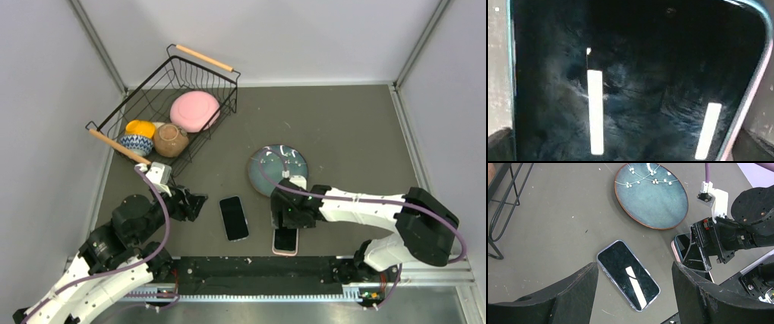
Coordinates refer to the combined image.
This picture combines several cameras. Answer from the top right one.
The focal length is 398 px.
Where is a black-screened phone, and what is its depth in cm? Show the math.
Position in the image: (636, 121)
Opposite edges: (512, 103), (731, 148)
Size in pixels = sqrt((731 - 512)**2 + (148 - 103)**2) = 224 px
Actual size ~ 7.2 cm
Depth = focal length * actual size / size in pixels = 398 * 7.2 / 224 = 12.8 cm
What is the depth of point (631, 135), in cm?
12.7
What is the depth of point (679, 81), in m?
0.11
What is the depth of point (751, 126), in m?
0.15
